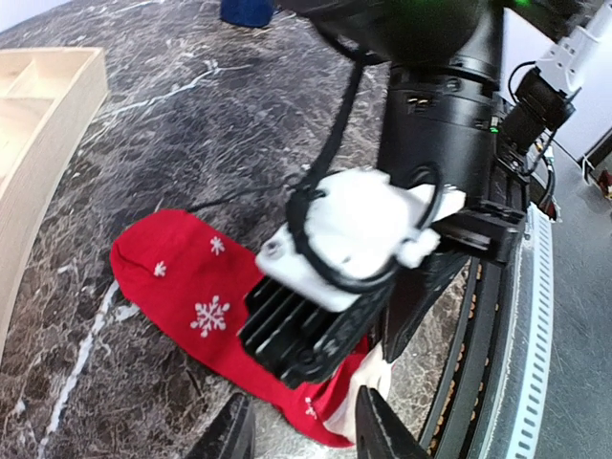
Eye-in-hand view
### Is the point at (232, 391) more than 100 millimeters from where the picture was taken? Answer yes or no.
yes

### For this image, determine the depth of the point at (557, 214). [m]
approx. 0.383 meters

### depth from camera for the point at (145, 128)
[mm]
approx. 258 millimeters

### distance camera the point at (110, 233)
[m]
approx. 0.200 meters

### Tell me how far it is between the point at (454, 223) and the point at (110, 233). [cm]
approx. 20.6 centimeters

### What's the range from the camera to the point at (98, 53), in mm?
approx. 223 millimeters

